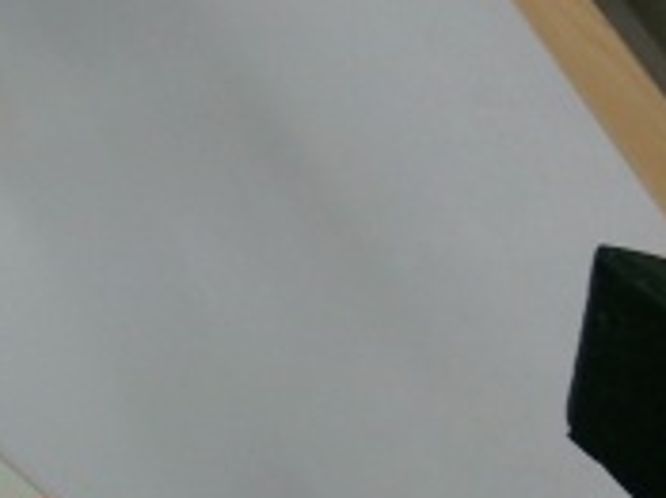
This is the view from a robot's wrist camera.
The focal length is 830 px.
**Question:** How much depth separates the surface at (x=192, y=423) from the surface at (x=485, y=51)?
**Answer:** about 5.7 in

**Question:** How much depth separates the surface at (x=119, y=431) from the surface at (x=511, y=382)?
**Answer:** about 3.2 in

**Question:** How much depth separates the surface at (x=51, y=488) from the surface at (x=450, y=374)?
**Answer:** about 3.4 in

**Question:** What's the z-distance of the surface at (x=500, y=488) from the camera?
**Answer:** about 12.1 in

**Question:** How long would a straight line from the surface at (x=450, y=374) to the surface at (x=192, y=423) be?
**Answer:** about 4.1 in

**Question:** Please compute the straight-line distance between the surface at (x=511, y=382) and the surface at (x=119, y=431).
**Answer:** about 6.1 in

